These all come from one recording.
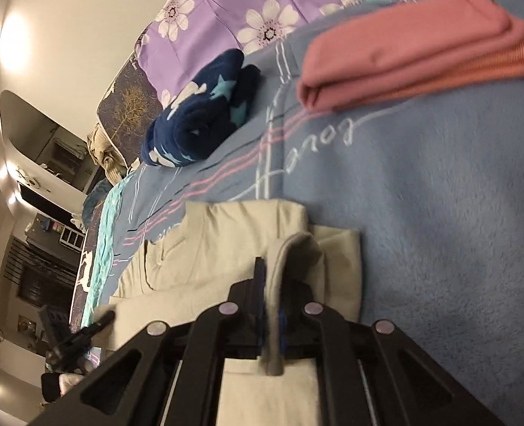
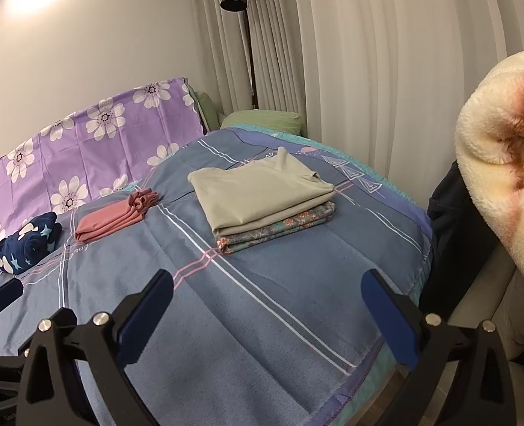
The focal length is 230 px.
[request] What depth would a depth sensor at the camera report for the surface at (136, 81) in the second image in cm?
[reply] Approximately 113.7 cm
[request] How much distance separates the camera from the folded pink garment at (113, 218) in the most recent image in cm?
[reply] Approximately 47.8 cm
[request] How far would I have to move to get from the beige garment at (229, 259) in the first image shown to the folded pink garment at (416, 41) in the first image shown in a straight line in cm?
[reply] Approximately 21.5 cm
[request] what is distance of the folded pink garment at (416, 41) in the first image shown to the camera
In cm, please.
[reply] Approximately 9.7 cm
